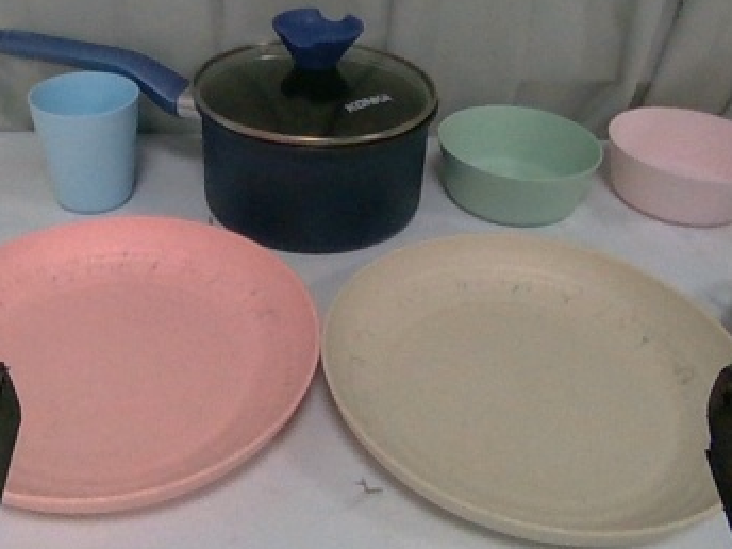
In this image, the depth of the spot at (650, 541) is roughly 0.380 meters.
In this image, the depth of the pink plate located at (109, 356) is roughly 0.472 meters.
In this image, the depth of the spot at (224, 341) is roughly 0.490 meters.
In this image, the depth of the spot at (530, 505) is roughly 0.413 meters.
